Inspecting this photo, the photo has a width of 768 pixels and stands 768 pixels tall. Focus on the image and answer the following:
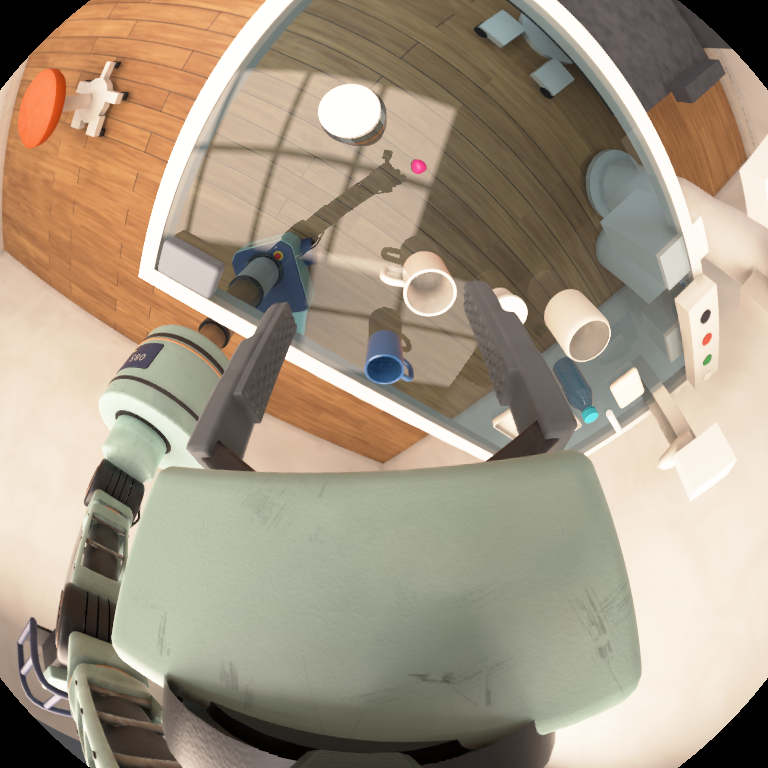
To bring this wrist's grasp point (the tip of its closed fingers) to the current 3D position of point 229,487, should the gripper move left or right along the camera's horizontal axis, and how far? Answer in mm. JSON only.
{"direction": "left", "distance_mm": 23}

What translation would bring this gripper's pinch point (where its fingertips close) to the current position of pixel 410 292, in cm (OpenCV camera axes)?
(4.5, -10.8, 31.4)

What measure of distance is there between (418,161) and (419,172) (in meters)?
0.02

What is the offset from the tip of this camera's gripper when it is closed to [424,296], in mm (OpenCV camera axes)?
(69, -106, 327)

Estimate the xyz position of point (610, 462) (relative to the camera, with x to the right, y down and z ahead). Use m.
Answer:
(1.180, 0.409, 1.161)

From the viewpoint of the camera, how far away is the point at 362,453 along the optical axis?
110.02 inches

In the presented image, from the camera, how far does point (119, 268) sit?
1345 mm

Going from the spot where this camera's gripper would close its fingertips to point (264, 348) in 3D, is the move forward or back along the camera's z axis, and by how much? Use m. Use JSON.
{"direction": "back", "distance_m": 0.027}

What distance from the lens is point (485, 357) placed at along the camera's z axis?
10.2 cm

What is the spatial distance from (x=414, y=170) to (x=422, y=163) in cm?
1.6

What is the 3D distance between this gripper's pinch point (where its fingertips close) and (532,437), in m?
0.09

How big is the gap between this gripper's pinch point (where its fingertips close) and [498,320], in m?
0.06

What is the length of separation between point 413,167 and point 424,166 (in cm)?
1.5

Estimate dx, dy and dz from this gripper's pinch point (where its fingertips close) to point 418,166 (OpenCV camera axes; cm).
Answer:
(5.1, -26.2, 19.1)

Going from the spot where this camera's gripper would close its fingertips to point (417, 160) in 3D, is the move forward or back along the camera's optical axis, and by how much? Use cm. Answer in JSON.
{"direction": "forward", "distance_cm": 18.9}

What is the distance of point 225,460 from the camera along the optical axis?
6.9 centimetres

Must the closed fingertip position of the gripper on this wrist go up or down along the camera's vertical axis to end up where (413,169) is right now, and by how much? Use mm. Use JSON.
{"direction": "up", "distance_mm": 263}

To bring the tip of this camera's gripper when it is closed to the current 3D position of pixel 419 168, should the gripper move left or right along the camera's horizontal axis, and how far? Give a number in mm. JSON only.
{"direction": "right", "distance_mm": 52}

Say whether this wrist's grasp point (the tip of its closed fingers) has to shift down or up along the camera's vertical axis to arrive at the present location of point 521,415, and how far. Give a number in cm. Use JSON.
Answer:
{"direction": "down", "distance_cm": 4.6}

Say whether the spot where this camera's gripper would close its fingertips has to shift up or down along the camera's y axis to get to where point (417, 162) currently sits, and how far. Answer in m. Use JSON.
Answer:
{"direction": "up", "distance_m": 0.268}
